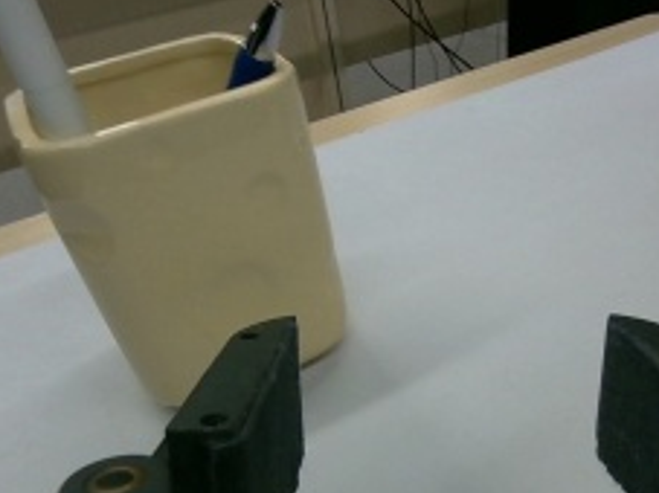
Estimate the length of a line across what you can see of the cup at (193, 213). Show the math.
Physical size ≈ 8.0 cm
Endpoints: (70, 255), (318, 172)
Apparent size = sqrt((318 - 70)^2 + (255 - 172)^2) = 262 px
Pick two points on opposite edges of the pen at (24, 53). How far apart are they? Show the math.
Physical size ≈ 1.2 cm
Endpoints: (8, 62), (52, 40)
Apparent size = sqrt((52 - 8)^2 + (62 - 40)^2) = 49 px
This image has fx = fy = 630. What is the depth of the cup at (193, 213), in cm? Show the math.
Depth = focal length * physical size / apparent size = 630 * 8.0 / 262 = 19.2 cm
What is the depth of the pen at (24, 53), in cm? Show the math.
Depth = focal length * physical size / apparent size = 630 * 1.2 / 49 = 15.4 cm
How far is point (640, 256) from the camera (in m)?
0.284
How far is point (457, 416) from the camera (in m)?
0.223
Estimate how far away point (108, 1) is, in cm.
134.7
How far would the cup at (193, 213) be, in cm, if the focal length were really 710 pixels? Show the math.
Depth = focal length * physical size / apparent size = 710 * 8.0 / 262 = 21.7 cm
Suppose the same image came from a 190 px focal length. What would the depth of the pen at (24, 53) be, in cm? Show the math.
Depth = focal length * physical size / apparent size = 190 * 1.2 / 49 = 4.7 cm
